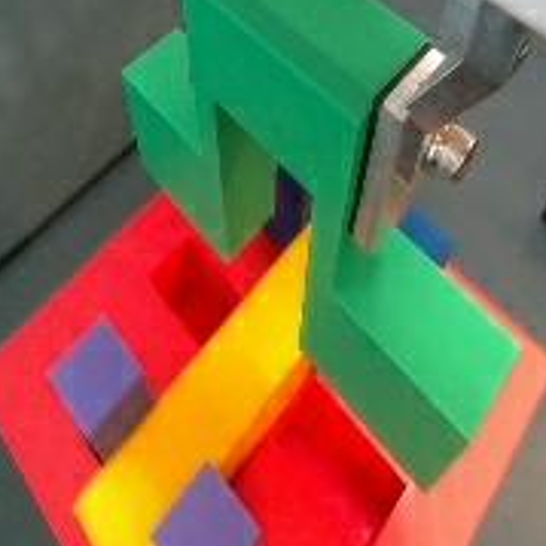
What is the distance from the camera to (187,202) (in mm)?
217

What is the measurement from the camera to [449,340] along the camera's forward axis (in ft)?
0.51

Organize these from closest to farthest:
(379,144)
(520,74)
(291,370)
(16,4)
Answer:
(379,144)
(291,370)
(16,4)
(520,74)

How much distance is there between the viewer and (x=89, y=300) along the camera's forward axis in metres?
0.28

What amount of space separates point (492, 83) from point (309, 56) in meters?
0.04

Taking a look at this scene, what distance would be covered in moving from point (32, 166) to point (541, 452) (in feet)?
1.24

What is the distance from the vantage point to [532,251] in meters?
0.36

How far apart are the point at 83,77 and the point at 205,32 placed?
26.7 cm

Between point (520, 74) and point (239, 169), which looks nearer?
point (239, 169)

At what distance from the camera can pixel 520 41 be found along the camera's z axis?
0.09m

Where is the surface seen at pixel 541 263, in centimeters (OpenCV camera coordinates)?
(19.8, -0.5, 35.6)

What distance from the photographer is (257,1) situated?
0.13 m

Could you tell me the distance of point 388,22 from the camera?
12.5cm

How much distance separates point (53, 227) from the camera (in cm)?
36.6

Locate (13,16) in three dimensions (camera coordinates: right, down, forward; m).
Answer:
(-0.191, -0.142, 0.335)

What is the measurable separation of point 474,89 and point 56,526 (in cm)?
22.9

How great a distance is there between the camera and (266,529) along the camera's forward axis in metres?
0.23

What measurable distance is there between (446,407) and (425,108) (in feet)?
0.24

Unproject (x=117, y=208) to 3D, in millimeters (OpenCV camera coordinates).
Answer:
(-124, -38, 374)

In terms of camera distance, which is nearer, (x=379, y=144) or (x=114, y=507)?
(x=379, y=144)

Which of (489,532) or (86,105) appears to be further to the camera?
(86,105)

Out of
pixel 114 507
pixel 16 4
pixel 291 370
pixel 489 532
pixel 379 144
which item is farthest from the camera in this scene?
pixel 16 4

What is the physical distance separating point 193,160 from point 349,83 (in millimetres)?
90
